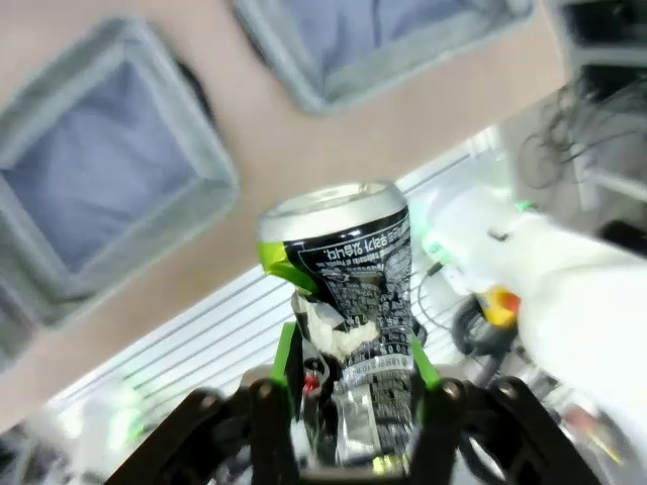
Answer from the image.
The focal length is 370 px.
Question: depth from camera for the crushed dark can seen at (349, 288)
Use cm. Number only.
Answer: 10.8

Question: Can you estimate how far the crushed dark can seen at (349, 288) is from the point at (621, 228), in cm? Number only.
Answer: 235.9

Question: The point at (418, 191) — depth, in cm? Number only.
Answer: 60.8

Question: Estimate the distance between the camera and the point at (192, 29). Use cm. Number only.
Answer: 31.7

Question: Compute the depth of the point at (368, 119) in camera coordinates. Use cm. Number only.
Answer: 39.7

